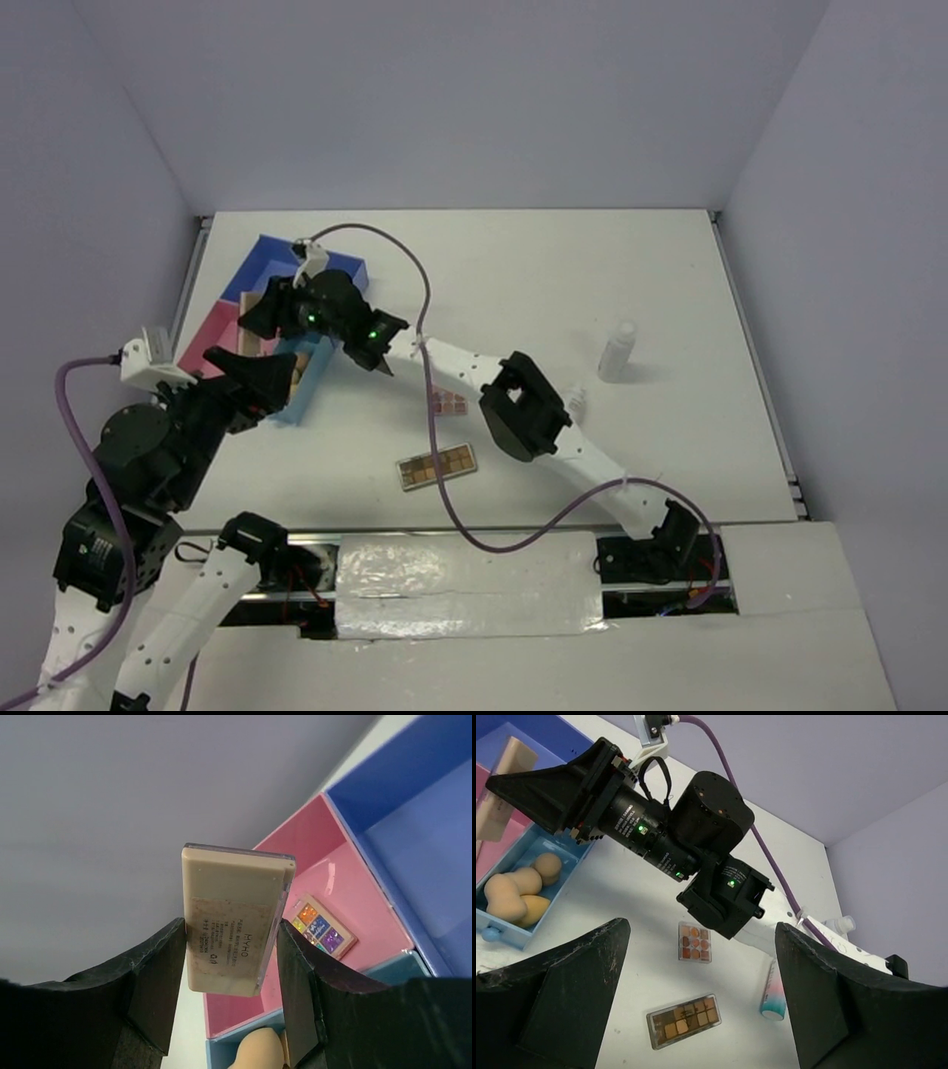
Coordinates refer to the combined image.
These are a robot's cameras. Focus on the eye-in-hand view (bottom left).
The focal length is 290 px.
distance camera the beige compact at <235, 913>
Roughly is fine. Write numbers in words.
one hundred thirty millimetres

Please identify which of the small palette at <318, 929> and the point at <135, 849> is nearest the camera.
the small palette at <318, 929>

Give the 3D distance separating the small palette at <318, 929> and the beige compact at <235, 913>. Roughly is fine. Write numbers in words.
one hundred sixty millimetres

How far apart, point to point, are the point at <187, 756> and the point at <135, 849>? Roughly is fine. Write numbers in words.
one hundred twenty-nine millimetres

